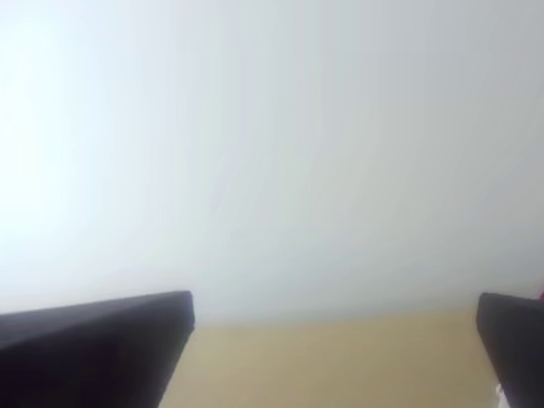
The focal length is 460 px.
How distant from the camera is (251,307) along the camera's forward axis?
0.820m

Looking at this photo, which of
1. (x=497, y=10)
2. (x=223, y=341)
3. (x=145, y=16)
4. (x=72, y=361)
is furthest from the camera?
(x=145, y=16)

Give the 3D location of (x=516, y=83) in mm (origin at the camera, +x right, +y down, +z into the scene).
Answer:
(334, -167, 555)

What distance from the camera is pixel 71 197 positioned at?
93.1cm

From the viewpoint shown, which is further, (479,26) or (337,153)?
(337,153)

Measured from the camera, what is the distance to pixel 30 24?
34.39 inches

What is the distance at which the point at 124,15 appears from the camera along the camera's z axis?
76.6 cm

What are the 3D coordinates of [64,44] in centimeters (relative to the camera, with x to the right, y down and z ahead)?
(-43.8, -31.8, 84.1)

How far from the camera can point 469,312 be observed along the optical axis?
535mm

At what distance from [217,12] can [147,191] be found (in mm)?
348

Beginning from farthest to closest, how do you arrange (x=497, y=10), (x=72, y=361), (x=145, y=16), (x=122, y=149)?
(x=122, y=149)
(x=145, y=16)
(x=497, y=10)
(x=72, y=361)

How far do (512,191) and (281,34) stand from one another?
0.418m

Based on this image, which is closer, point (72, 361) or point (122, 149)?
point (72, 361)

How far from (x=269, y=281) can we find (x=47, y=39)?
68.4 cm

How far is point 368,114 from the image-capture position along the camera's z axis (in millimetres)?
649

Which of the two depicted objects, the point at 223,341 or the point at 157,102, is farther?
the point at 157,102

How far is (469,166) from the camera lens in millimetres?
611

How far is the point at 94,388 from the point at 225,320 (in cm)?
80.6

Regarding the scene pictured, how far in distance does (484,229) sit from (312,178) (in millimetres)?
274

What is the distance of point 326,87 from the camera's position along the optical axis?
66.1 centimetres

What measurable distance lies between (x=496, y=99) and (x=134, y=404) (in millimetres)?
622

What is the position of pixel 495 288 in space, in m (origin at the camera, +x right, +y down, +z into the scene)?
(0.340, 0.134, 0.640)

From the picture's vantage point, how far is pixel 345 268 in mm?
728
